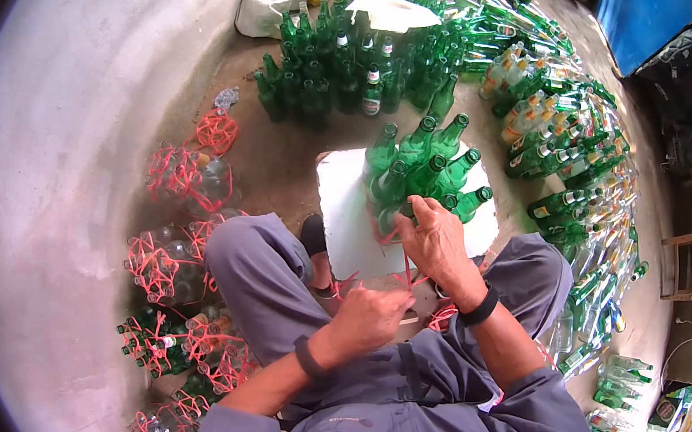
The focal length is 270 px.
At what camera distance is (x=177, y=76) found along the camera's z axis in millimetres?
765

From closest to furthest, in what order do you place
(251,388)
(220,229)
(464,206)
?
(251,388) → (220,229) → (464,206)

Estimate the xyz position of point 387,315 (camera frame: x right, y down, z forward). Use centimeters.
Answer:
(4.9, 12.3, 31.7)

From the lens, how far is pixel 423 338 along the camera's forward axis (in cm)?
46.2

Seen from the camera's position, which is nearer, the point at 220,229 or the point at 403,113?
the point at 220,229

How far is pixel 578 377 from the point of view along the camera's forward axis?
706 millimetres

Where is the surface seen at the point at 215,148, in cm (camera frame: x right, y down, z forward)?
(-49.6, -25.2, 91.6)

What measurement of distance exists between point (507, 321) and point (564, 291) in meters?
0.157

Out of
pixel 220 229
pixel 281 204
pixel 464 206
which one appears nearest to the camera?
pixel 220 229

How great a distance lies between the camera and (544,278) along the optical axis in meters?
0.343

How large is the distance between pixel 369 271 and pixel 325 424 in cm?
42.7

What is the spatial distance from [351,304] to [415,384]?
0.547ft

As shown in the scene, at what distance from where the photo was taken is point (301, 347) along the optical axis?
33.8cm

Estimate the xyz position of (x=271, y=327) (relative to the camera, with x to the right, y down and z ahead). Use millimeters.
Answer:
(-118, 171, 384)

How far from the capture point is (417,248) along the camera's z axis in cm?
34.2

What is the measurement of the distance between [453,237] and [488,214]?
40.1 centimetres

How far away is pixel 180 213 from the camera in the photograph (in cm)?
81.6

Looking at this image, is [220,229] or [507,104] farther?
[507,104]

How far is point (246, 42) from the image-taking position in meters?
1.007

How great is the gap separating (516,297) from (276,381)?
396 mm

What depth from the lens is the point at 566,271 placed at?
0.341m

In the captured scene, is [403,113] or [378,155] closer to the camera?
[378,155]

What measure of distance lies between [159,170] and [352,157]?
56.1cm
